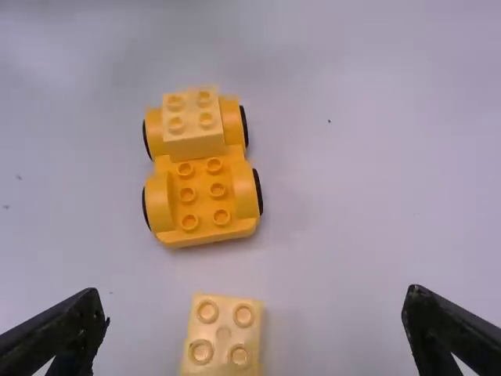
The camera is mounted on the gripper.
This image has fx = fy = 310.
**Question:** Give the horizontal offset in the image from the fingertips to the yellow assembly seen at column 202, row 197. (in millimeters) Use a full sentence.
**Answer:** The lateral offset of the yellow assembly seen at column 202, row 197 from the gripper fingertips is 27 mm left.

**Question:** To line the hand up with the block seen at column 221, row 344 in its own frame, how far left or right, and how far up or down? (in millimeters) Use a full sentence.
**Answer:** To center the block seen at column 221, row 344 on the tool axis, the gripper moves 13 mm left and 40 mm down.

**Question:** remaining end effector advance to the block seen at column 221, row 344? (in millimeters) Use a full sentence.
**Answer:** Along the tool axis, the block seen at column 221, row 344 sits beyond the tool tip by 17 mm.

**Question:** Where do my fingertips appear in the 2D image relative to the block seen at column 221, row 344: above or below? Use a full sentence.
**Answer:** The fingertips appear above the block seen at column 221, row 344 in the 2D image.

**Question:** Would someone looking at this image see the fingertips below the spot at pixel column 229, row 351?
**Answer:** No.

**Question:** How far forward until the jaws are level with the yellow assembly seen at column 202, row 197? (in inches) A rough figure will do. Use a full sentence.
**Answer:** The approach-axis offset between the TCP and the yellow assembly seen at column 202, row 197 is 3 in.

